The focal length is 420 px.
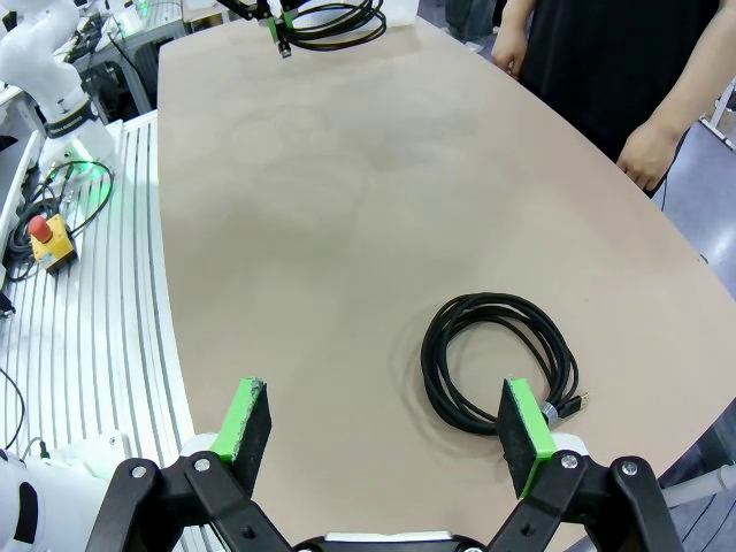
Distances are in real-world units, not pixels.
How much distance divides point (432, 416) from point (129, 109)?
262.8 centimetres

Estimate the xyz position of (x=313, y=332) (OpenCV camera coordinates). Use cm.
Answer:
(-5.1, 4.4, 37.3)

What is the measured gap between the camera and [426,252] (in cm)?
42.1

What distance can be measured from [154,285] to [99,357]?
14.3cm

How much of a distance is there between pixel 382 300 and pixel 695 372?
336mm

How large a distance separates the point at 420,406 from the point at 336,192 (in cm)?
26.7

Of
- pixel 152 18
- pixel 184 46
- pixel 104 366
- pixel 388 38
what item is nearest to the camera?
pixel 104 366

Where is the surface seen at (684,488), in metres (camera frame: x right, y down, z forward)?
(0.786, 0.508, 0.727)

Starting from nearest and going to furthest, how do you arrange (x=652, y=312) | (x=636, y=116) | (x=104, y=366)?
1. (x=652, y=312)
2. (x=104, y=366)
3. (x=636, y=116)

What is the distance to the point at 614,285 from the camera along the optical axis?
389 millimetres

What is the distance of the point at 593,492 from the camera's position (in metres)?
0.083

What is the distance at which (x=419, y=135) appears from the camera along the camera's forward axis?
0.536 m

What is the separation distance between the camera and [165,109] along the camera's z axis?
0.631m

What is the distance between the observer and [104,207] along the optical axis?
2.332 ft

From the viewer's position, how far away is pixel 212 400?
1.105ft

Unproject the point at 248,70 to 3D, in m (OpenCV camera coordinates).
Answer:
(-0.227, -0.402, 0.687)

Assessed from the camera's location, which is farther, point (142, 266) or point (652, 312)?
point (142, 266)

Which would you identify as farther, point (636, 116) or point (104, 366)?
point (636, 116)

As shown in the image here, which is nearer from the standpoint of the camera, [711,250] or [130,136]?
[130,136]

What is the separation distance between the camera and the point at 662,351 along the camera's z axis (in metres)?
0.342

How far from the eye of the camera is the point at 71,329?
54.9 centimetres

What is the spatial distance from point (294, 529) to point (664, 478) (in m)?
1.259

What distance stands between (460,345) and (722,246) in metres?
2.083
